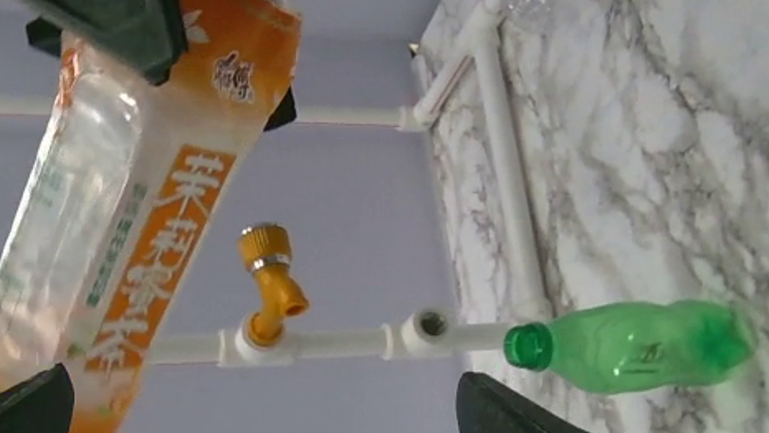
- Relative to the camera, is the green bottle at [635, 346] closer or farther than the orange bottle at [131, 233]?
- farther
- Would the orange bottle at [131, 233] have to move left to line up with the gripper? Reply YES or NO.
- NO
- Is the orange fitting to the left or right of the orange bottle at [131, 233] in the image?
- right
